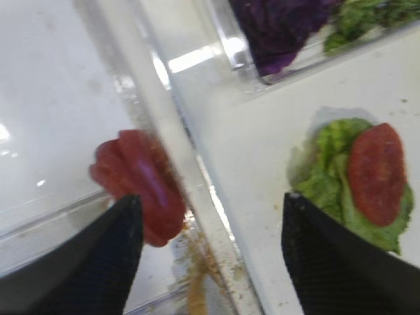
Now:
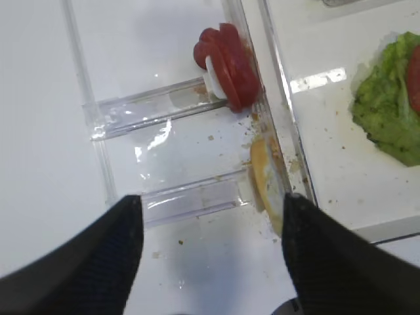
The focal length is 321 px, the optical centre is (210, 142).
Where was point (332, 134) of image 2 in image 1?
[273, 231]
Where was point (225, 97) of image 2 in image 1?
hidden
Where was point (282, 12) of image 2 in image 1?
[199, 95]
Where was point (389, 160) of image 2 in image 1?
hidden
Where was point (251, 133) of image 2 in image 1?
[183, 244]
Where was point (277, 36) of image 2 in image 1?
[198, 126]
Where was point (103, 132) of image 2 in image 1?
out of view
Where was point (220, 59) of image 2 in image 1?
hidden
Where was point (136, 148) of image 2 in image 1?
hidden
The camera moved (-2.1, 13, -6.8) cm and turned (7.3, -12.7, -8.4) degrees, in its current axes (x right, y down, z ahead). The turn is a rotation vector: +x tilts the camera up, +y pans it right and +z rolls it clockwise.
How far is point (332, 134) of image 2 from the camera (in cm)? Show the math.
In image 1: (273, 231)
Lens distortion: small
Without the rotation = (273, 231) rotated by (-7.3, 12.7, 8.4) degrees = (338, 300)
Disparity in y = 300 - 134 = 166 px
Pixels from centre = 300 - 142 = 158 px
Depth = (focal length × move down - pixels from centre × move ahead) / disparity = (321 × 13 - 158 × (-6.8)) / 166 = (4173 - (-1074.4)) / 166 = 5247.4 / 166 = 31.6 cm
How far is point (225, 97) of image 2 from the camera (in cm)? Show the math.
In image 1: hidden, so can't triangulate
Depth by eye ≈ 27.9 cm
